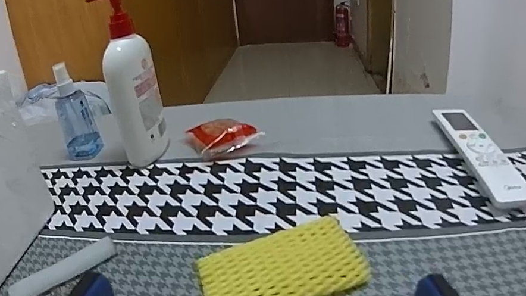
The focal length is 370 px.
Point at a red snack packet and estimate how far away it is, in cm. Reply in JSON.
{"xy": [218, 137], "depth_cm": 39.5}
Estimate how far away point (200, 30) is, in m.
2.458
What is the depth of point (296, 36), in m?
3.694
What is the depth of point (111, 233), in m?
0.313
